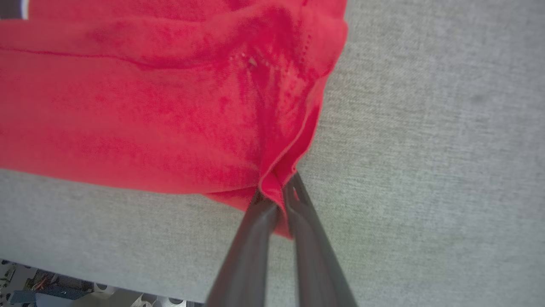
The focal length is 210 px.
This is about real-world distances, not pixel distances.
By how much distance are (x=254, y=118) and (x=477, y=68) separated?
98mm

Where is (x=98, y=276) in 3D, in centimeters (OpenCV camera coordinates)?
(-11.1, 7.9, 12.7)

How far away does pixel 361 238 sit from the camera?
4.10 inches

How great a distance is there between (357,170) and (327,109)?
0.031m

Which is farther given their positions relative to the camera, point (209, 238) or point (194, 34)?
point (209, 238)

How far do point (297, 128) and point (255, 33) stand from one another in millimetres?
41

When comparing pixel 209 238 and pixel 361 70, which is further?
pixel 209 238

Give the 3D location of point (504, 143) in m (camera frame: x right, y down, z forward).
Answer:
(0.104, -0.004, 0.090)

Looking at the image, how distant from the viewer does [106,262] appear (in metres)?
0.122

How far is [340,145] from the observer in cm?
9.4

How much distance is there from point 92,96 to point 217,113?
0.060 m

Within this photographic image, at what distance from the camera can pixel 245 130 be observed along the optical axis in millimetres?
96

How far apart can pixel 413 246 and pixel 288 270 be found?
0.213ft

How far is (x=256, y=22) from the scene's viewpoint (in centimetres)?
8.1

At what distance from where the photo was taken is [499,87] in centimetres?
8.6

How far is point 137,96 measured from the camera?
0.312 ft

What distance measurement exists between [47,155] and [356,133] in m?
0.156

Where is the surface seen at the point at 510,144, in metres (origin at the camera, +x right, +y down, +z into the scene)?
(0.107, -0.003, 0.090)

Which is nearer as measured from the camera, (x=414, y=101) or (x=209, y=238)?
(x=414, y=101)

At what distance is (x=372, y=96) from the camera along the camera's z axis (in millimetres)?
90

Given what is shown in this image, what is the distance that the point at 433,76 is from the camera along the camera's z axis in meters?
0.087
